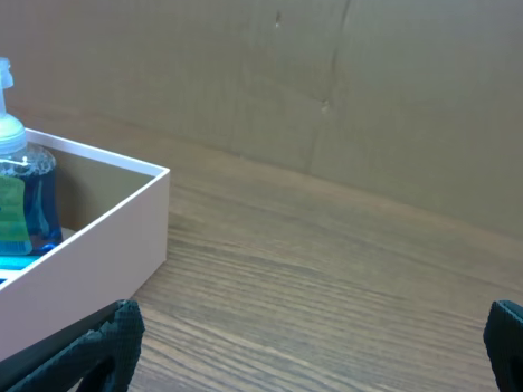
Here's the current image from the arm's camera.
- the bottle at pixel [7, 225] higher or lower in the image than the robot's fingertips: higher
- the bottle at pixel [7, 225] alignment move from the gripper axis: left 25 cm, down 8 cm
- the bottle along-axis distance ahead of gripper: 18 cm
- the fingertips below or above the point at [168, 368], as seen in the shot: above
